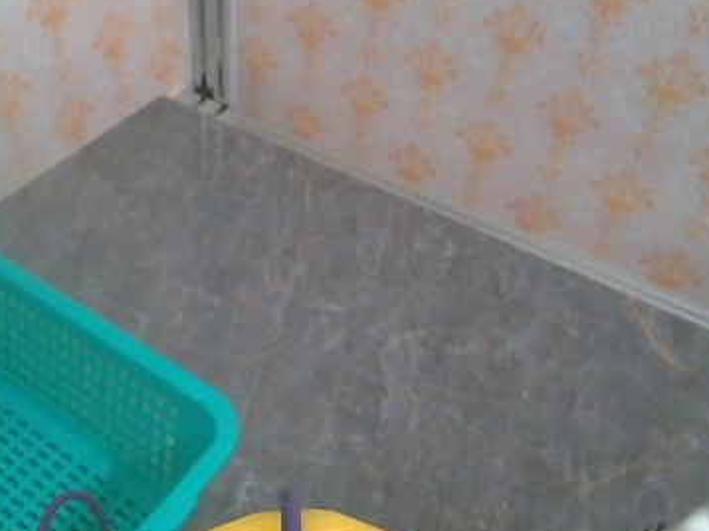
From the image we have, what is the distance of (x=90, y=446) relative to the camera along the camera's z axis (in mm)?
534

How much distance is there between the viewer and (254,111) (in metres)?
0.947

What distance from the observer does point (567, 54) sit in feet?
2.351

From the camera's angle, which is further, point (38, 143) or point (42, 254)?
point (38, 143)

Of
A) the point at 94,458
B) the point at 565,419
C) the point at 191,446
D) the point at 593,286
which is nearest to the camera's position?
the point at 191,446

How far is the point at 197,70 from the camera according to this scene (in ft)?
2.994

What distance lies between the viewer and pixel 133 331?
62.2 cm

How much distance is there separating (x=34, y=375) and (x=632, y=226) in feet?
1.856

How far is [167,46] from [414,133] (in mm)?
293

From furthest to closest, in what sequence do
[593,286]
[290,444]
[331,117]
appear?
1. [331,117]
2. [593,286]
3. [290,444]

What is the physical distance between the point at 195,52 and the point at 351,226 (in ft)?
1.048

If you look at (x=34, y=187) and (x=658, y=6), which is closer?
(x=658, y=6)

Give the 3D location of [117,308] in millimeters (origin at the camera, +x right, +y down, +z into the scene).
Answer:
(-198, 36, 638)

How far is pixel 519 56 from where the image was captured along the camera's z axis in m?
0.739

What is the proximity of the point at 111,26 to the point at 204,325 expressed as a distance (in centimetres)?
33.8

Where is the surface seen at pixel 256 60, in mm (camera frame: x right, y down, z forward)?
(-115, -238, 898)

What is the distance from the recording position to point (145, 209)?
0.732 meters

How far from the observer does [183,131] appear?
0.828 meters

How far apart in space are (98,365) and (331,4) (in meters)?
0.479

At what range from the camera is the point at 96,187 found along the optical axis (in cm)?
74.9

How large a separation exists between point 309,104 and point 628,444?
1.659 ft

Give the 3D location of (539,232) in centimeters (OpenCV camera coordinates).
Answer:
(19.3, -3.4, 84.1)
